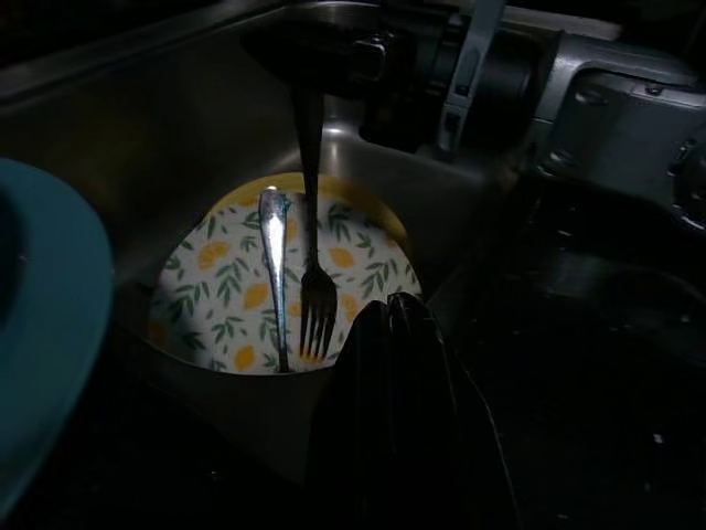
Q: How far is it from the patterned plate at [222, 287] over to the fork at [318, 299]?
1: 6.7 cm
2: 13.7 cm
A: 1
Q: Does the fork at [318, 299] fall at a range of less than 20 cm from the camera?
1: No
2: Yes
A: 1
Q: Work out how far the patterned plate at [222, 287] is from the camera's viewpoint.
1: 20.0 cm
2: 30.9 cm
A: 2
